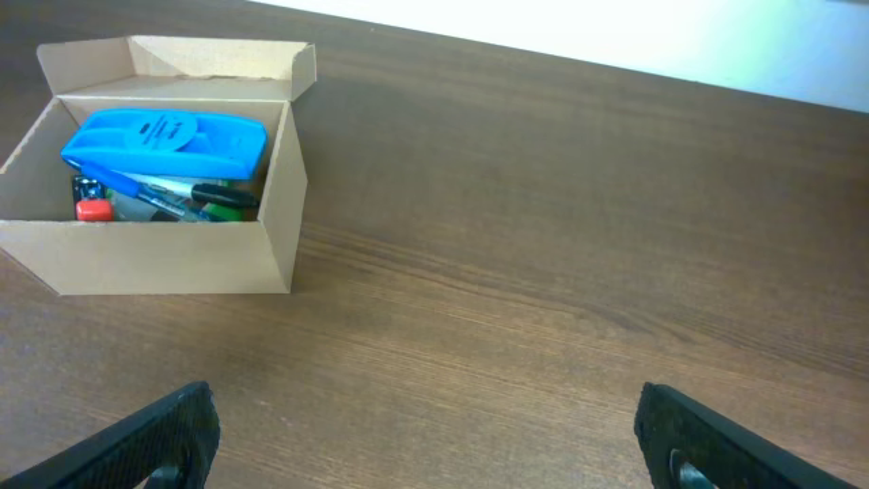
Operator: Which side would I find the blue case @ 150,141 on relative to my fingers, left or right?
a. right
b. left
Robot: b. left
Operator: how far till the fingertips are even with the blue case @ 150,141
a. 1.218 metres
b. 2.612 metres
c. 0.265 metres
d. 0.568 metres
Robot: c. 0.265 metres
